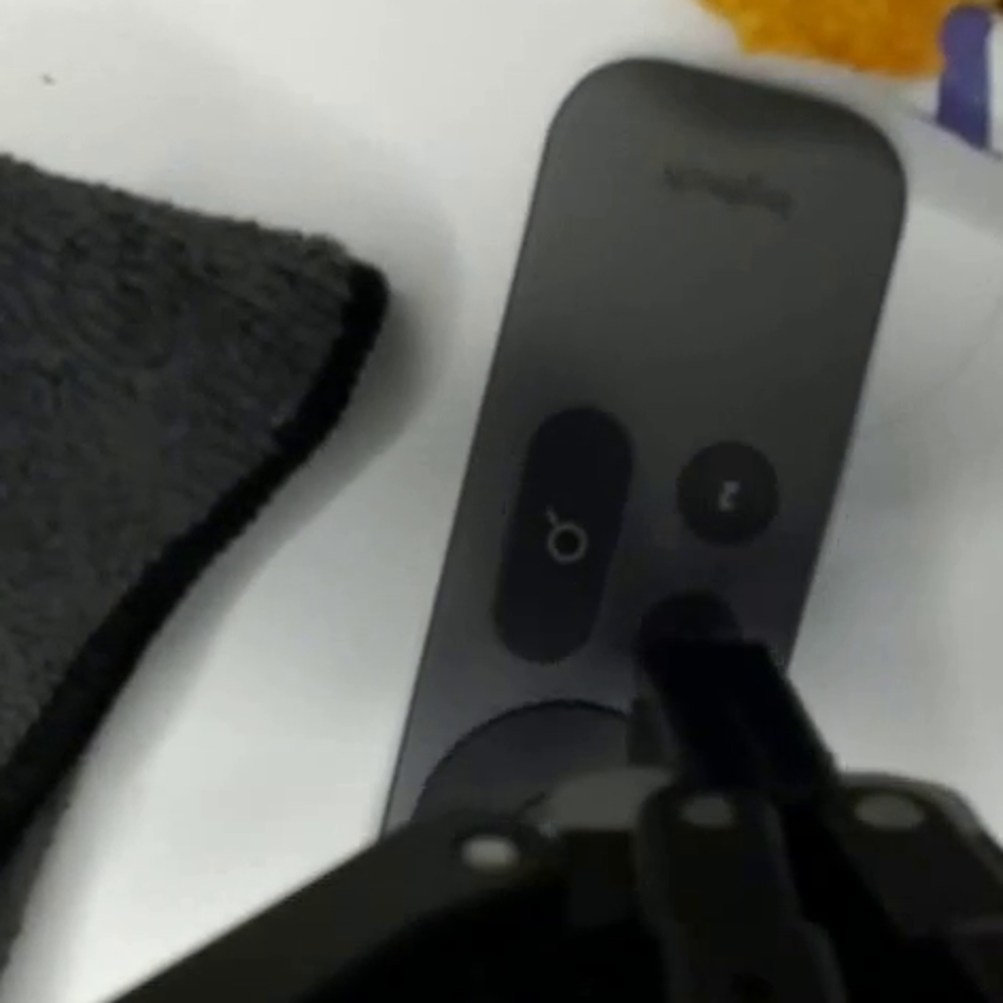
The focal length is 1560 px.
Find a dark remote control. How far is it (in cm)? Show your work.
Location: (702, 290)
Edges: (475, 432), (830, 520)
Size in the image = √((830 - 475)² + (520 - 432)²) = 366 px
Physical size ≈ 4.7 cm
Distance from the camera = focal length · physical size / size in the image = 1560 · 4.7 / 366 = 20.0 cm
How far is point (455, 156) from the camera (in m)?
0.196
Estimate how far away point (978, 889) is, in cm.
11.5
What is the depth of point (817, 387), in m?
0.200
